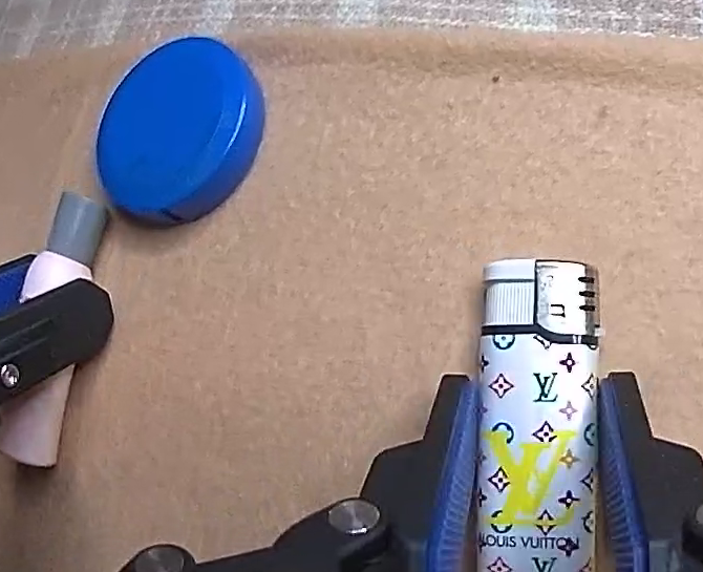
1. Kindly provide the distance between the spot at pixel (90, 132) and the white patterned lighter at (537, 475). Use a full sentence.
The distance of the spot at pixel (90, 132) from the white patterned lighter at (537, 475) is about 16.2cm.
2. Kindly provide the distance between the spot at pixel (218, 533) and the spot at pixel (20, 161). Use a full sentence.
The distance of the spot at pixel (218, 533) from the spot at pixel (20, 161) is about 13.9cm.
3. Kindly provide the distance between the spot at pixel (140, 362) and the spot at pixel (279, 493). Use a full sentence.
The distance of the spot at pixel (140, 362) from the spot at pixel (279, 493) is about 5.1cm.
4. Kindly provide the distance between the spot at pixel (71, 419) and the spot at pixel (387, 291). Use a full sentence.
The distance of the spot at pixel (71, 419) from the spot at pixel (387, 291) is about 9.9cm.
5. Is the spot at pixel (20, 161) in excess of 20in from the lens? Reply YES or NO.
NO
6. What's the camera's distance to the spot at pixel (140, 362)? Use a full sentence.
The spot at pixel (140, 362) lies at roughly 16.4cm from the camera.
